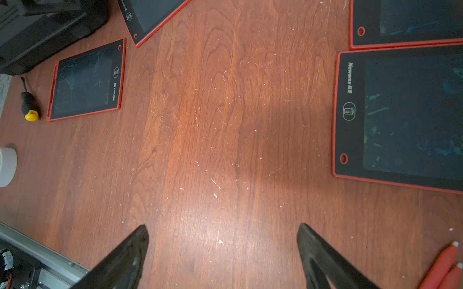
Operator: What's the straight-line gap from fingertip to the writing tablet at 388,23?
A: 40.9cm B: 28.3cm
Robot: B
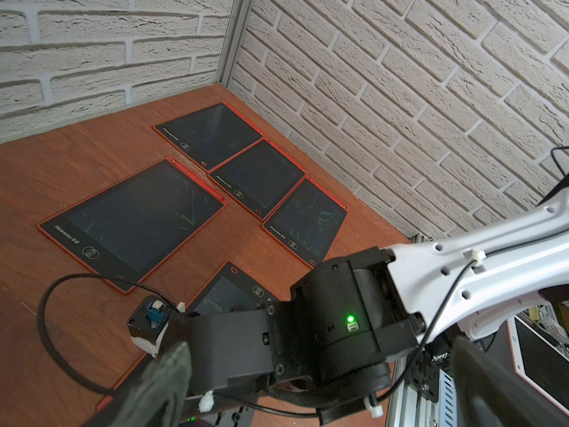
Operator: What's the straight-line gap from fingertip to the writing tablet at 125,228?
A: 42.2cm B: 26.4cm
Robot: A
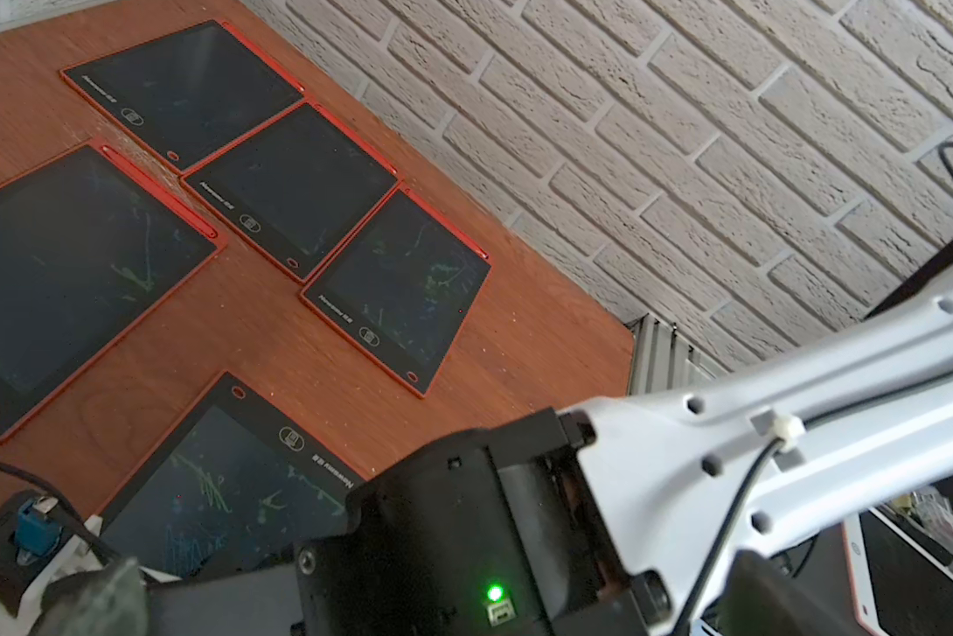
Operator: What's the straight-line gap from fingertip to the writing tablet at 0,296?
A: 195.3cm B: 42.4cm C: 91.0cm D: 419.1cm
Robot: B
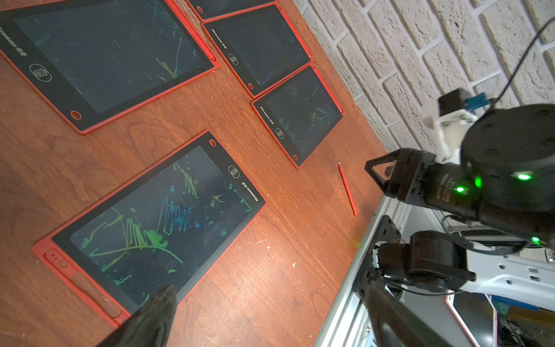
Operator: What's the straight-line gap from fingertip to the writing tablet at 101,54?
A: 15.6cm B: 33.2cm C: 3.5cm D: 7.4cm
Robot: B
